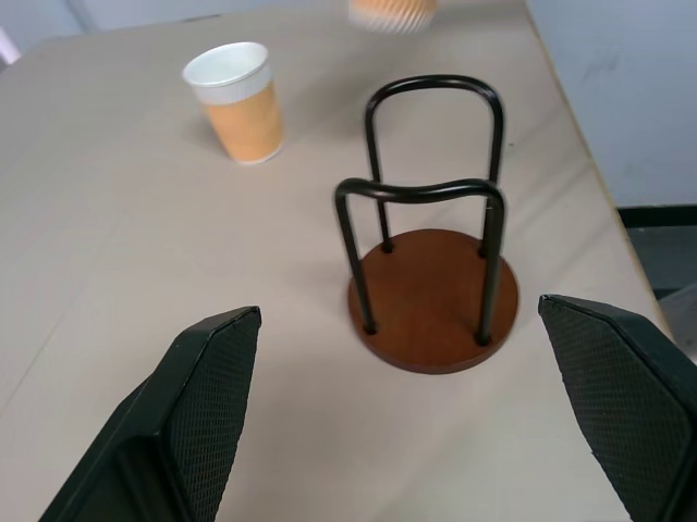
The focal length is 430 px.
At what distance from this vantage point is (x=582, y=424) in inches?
3.42

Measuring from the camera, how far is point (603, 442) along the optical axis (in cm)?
7.9

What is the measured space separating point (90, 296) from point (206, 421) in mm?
299

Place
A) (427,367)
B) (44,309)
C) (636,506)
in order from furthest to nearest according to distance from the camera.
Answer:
(44,309) → (427,367) → (636,506)

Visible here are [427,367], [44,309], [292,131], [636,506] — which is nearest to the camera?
[636,506]

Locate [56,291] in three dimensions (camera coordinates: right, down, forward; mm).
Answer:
(-224, 22, 325)

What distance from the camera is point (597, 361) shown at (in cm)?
8.1

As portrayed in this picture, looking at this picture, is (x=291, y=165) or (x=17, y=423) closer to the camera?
(x=17, y=423)

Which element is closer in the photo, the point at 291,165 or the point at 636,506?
the point at 636,506

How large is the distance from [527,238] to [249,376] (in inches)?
9.64

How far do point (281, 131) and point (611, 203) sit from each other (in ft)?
0.90

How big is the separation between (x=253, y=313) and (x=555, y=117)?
35.7 cm

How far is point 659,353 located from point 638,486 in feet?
0.07

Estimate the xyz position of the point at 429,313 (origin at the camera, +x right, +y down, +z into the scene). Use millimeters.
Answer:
(48, 30, 256)

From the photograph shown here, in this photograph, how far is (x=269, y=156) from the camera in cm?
38.4

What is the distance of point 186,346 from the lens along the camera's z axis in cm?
7.5

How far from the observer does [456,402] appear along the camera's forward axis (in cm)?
22.9

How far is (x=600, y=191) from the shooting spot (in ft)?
1.01

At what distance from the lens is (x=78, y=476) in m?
0.06

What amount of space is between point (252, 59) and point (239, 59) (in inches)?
0.47

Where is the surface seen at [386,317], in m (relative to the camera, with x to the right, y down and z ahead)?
(0.022, 0.033, 0.259)

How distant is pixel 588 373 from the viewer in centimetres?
8.4

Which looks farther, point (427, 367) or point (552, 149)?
point (552, 149)
